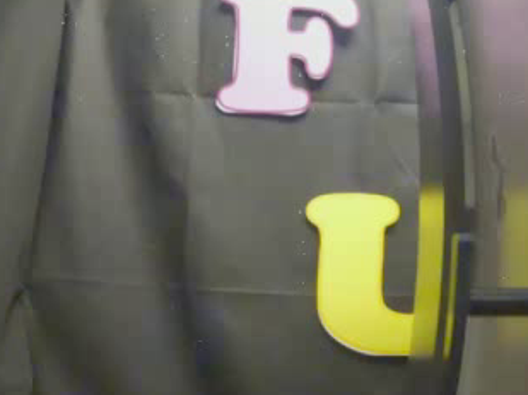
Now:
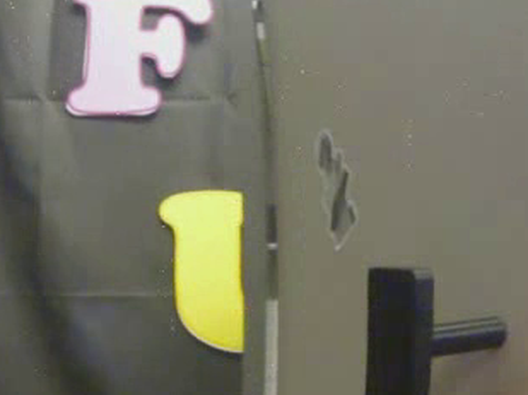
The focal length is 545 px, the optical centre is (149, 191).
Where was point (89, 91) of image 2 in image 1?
[238, 89]
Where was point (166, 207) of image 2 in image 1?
[312, 208]
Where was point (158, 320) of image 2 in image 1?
[297, 319]
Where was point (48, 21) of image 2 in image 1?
[196, 18]
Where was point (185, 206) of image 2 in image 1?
[331, 207]
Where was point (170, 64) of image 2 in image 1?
[318, 65]
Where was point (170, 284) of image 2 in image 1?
[312, 284]
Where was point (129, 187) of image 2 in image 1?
[276, 185]
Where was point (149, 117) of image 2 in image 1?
[298, 117]
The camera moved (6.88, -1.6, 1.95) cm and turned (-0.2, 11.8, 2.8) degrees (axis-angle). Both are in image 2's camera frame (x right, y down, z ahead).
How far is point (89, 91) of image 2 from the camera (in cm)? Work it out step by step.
In image 1: (238, 89)
Lens distortion: too large to triangulate
Depth ≈ 107.1 cm
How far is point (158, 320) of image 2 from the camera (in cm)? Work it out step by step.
In image 1: (297, 319)
Lens distortion: too large to triangulate
Depth ≈ 96.8 cm
